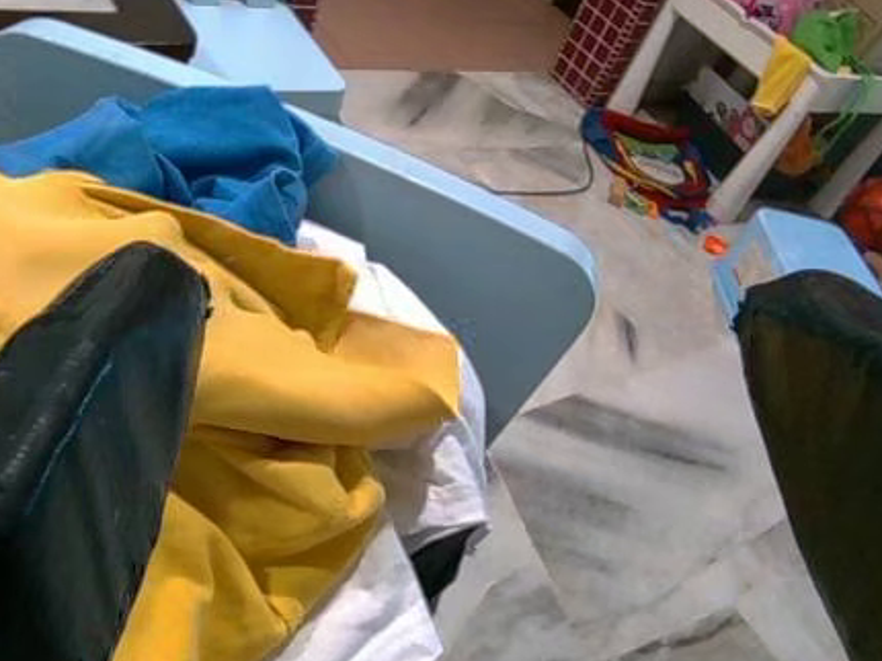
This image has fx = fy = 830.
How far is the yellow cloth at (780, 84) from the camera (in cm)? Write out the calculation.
True span ≈ 15.0 cm
Edges: (768, 117), (796, 45)
Span in the image = √((796 - 768)² + (117 - 45)²) = 77 px
Distance = focal length × true span / span in the image = 830 × 15.0 / 77 = 161.7 cm
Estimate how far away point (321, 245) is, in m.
0.40
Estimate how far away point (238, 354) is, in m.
0.25
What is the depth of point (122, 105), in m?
0.42
